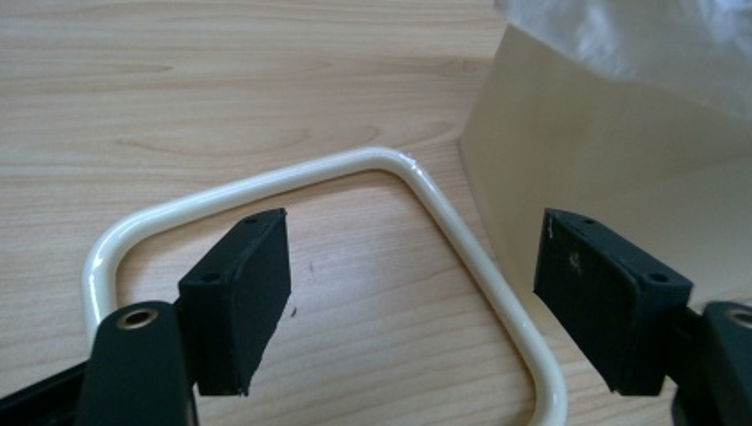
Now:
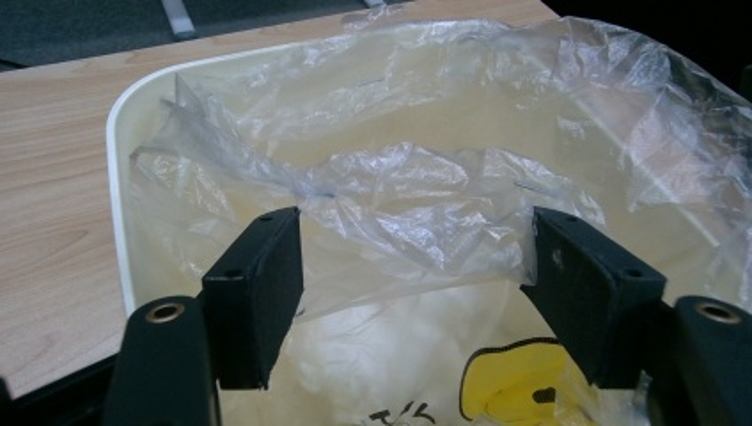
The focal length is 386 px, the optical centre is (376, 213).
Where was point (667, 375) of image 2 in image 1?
on the gripper
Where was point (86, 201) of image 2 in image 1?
[327, 41]
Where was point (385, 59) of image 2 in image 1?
out of view
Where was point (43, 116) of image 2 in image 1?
out of view
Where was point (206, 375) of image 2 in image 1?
on the gripper
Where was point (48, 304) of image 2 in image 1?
[301, 107]
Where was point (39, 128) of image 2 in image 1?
out of view
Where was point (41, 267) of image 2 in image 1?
[294, 79]
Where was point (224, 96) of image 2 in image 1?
out of view
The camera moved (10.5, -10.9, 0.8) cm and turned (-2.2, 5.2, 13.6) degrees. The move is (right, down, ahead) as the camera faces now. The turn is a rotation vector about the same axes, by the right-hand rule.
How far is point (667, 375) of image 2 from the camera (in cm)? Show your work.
In image 1: it moves with the camera, so can't triangulate
Depth: about 6.1 cm
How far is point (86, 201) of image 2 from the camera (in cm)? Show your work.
In image 1: (327, 41)
Lens distortion: small
With the camera's turn undone = (327, 41) rotated by (2.2, -5.2, -13.6) degrees = (247, 41)
Parallax in x = 247 - 86 = 161 px
Pixels from centre = 247 - 376 = -129 px
Depth = (focal length * move right - pixels from centre * move ahead) / parallax = (386 * 10.5 - (-129) * 0.8) / 161 = (4053 - (-103.2)) / 161 = 4156.2 / 161 = 25.8 cm
